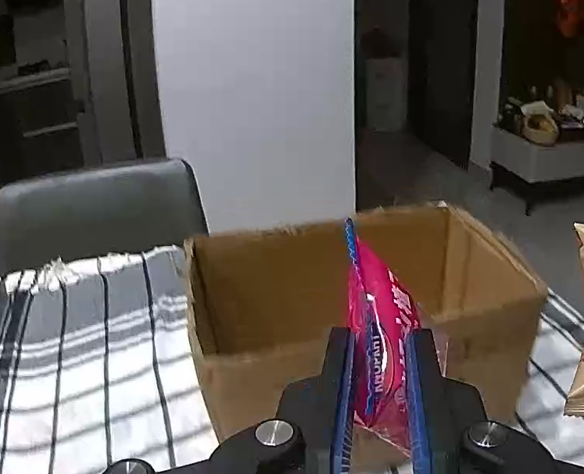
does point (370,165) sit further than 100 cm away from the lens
Yes.
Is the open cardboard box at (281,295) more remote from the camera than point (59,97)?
No.
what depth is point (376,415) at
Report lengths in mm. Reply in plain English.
Along the camera's viewing axis, point (376,415) is 114 mm out.
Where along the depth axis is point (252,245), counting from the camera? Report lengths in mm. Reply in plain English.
From the viewpoint of this photo, point (252,245) is 388 mm away.
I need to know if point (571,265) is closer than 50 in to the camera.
No.
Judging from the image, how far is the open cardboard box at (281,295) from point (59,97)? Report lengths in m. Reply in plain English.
From the open cardboard box at (281,295) to point (59,97) it is 3.160 m.
